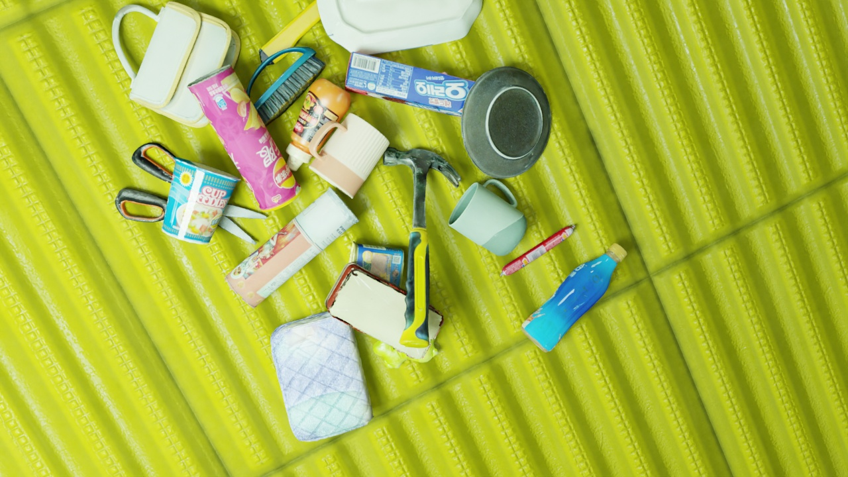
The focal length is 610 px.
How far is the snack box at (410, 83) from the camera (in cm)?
95.7
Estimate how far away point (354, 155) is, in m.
0.891
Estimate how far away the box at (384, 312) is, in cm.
92.5
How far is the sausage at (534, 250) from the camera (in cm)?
103.7
